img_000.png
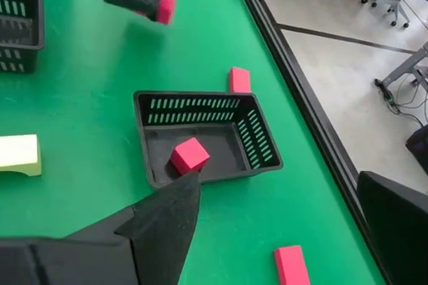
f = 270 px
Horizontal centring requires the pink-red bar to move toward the left.
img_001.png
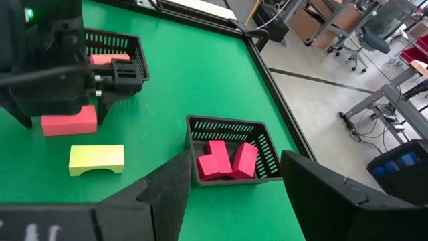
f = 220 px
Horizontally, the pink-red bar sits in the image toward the left.
